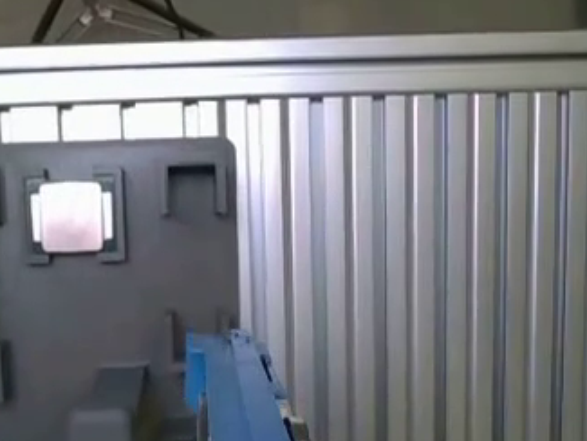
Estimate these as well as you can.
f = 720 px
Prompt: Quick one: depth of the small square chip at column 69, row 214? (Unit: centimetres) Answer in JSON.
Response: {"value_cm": 42.6}

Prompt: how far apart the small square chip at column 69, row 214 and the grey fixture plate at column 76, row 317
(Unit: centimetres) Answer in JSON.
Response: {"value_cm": 6.6}

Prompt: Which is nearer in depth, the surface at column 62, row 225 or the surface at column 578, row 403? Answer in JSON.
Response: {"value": "surface at column 62, row 225"}

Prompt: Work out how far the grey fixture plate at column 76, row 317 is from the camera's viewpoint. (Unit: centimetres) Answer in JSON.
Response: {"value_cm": 43.7}

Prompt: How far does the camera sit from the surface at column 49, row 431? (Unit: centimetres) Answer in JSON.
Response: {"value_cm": 43.3}

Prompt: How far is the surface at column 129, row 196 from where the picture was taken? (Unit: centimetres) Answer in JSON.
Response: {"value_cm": 44.4}

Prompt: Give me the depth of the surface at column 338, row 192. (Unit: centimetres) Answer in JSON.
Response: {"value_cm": 47.4}

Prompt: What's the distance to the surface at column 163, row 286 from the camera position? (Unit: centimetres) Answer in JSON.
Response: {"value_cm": 44.6}

